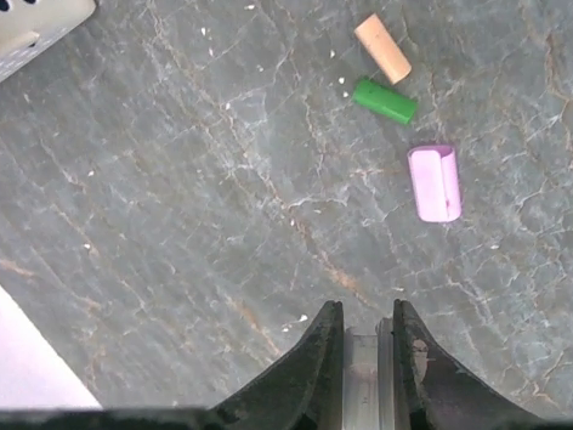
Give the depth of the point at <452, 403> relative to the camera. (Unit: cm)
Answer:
approx. 7.3 centimetres
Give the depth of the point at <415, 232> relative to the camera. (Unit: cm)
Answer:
approx. 29.5 centimetres
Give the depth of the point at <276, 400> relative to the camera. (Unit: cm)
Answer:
approx. 7.8 centimetres
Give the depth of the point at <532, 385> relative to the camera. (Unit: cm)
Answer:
approx. 32.1 centimetres
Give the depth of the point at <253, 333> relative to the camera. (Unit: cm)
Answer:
approx. 41.9 centimetres
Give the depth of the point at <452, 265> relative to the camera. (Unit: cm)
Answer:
approx. 29.7 centimetres
